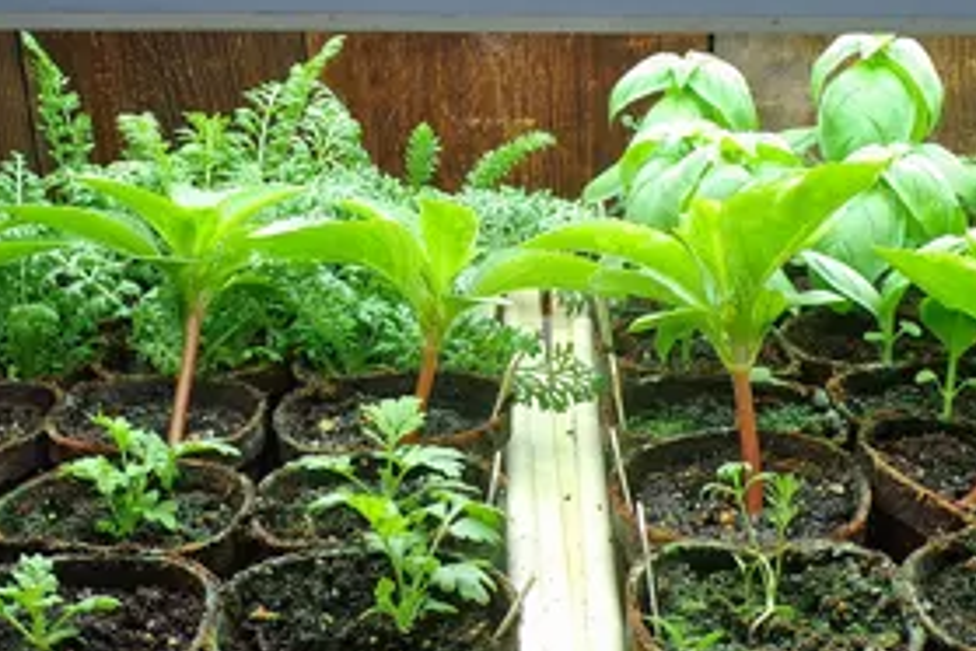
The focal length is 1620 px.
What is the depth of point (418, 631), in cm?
40.7
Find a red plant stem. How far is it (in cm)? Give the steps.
Position in the image: (750, 439)
Opposite edges: (739, 369), (757, 512)
Span in pixels = sqrt((757 - 739)^2 + (512 - 369)^2) = 144 px
Actual span: about 4.1 cm
Depth = focal length * actual span / span in pixels = 1620 * 4.1 / 144 = 46.1 cm
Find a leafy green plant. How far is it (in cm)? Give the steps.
Position in the image: (697, 271)
Opposite edges: (481, 288), (879, 173)
Span in pixels = sqrt((879 - 481)^2 + (288 - 173)^2) = 414 px
Actual span: about 11.0 cm
Depth = focal length * actual span / span in pixels = 1620 * 11.0 / 414 = 43.0 cm
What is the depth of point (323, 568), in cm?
42.8
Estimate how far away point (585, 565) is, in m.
0.468
